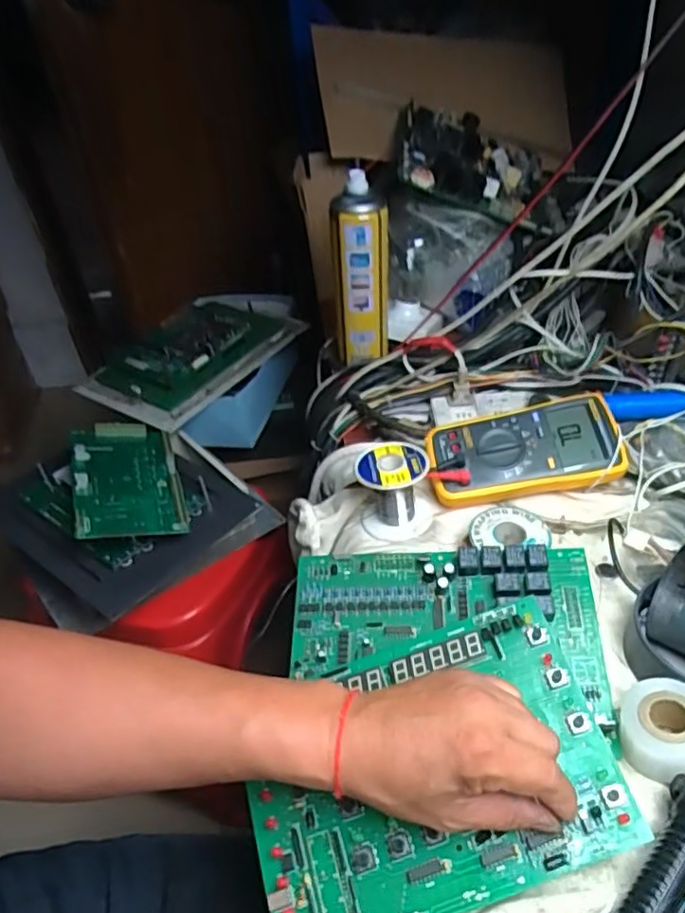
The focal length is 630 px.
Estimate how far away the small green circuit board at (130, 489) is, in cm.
77.7
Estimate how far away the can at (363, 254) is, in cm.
74.5
